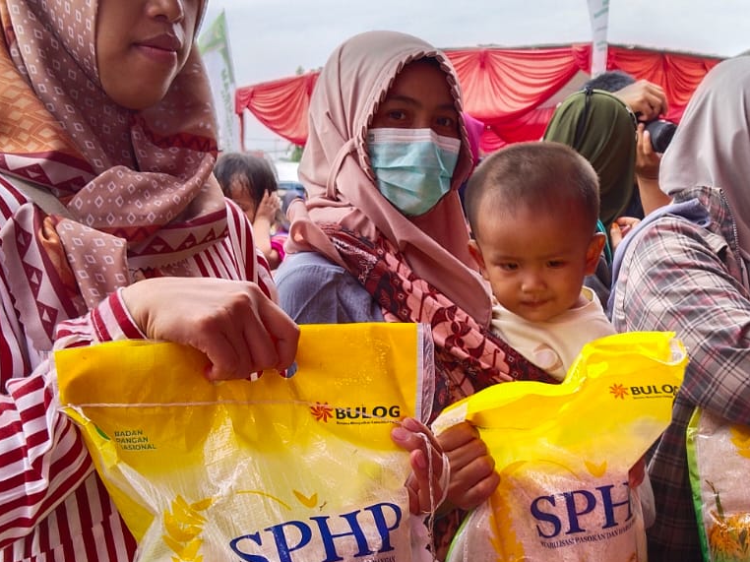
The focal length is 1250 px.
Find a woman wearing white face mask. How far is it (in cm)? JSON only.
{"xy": [395, 225], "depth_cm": 183.7}
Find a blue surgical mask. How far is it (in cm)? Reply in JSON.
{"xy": [412, 165], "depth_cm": 185.0}
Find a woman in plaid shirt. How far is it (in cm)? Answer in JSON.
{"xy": [744, 270], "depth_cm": 198.9}
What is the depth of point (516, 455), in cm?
135.5
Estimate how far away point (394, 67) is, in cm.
183.7
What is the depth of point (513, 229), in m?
1.70
